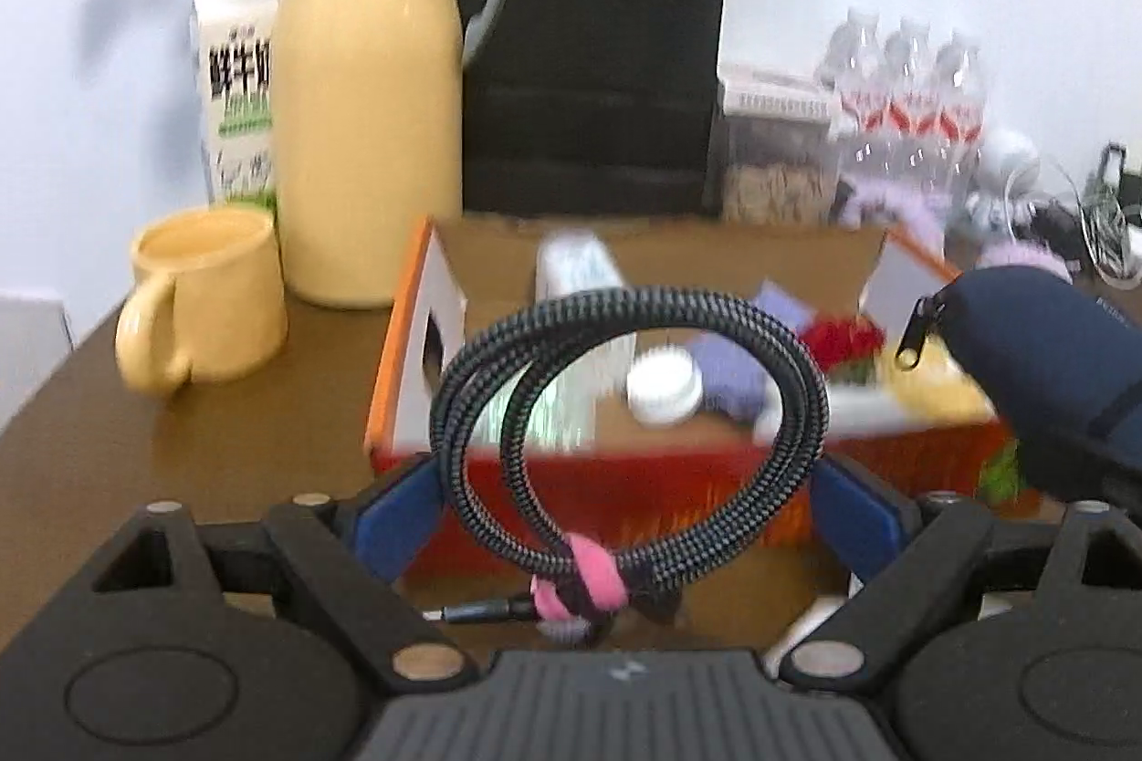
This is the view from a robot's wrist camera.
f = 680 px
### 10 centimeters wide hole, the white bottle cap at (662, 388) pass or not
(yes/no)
yes

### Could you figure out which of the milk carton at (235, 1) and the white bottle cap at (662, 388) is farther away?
The milk carton is more distant.

